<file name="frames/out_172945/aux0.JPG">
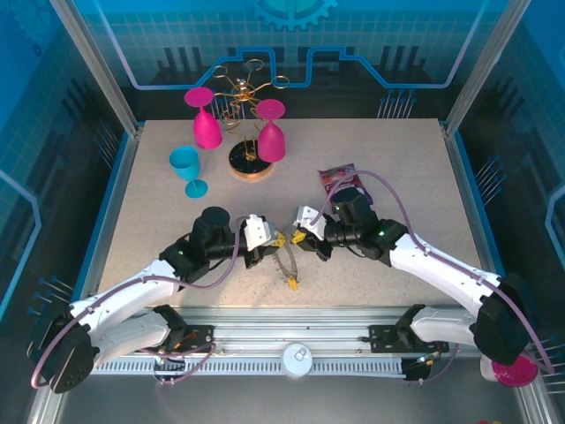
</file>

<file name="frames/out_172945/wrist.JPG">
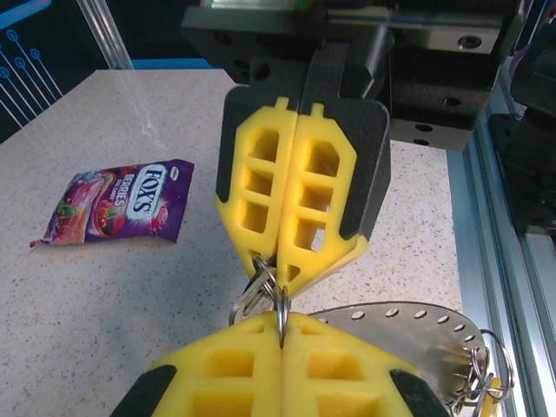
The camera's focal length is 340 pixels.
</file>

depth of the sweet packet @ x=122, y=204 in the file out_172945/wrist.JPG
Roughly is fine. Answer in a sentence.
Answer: From where the picture was taken, the sweet packet @ x=122, y=204 in the file out_172945/wrist.JPG is about 15 inches away.
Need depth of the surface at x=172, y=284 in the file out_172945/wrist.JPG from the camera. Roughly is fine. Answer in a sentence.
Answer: The camera sees the surface at x=172, y=284 in the file out_172945/wrist.JPG at a depth of 13 inches.
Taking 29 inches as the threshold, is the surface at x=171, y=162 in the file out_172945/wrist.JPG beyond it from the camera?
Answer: No.
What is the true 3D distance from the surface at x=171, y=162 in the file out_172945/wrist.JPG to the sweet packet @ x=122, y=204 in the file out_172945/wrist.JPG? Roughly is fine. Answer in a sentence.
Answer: Measured in 3D, the distance from the surface at x=171, y=162 in the file out_172945/wrist.JPG to the sweet packet @ x=122, y=204 in the file out_172945/wrist.JPG is 4 inches.
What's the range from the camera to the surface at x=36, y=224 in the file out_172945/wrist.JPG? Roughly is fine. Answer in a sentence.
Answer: The scene depth at the surface at x=36, y=224 in the file out_172945/wrist.JPG is 17 inches.
